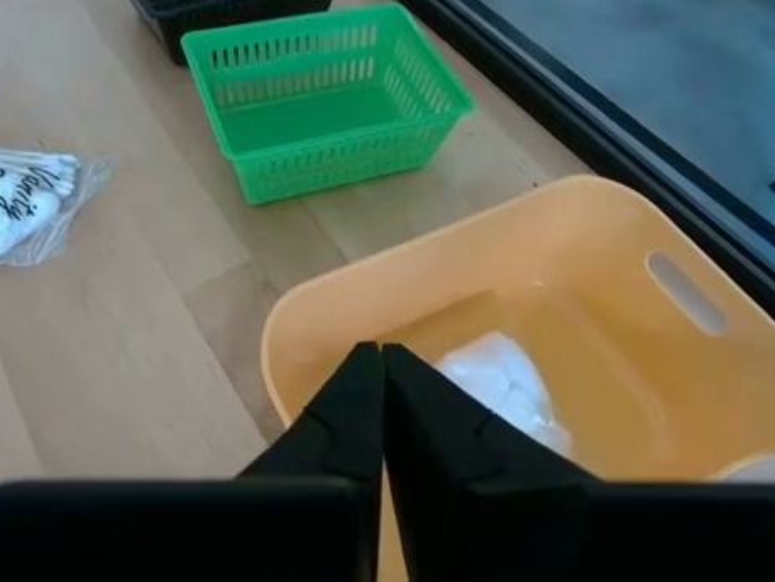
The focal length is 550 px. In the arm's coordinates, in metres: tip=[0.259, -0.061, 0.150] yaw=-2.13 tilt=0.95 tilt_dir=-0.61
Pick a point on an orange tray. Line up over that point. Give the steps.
Orange tray: pixel (742, 379)
Spot straight below the gripper: (334, 521)
Gap right in the picture ≈ 0.182 m
Gap up in the picture ≈ 0.051 m
Picture right, in the arm's axes = (cos(yaw), sin(yaw)) = (cos(-2.13), sin(-2.13)) = (-0.531, -0.848)
Picture up, in the arm's axes = (-sin(yaw), cos(yaw)) = (0.848, -0.531)
Move = gap right × picture right + gap up × picture up = 0.182 × (-0.531, -0.848) + 0.051 × (0.848, -0.531) = (-0.053, -0.181) m
Target = tip + move = (0.259, -0.061) + (-0.053, -0.181) = (0.206, -0.242) m
Length of the move = √((-0.053)² + (-0.181)²) = 0.189 m
Lined up before the move (within 0.02 m)? 0.189 ≥ 0.02, so no
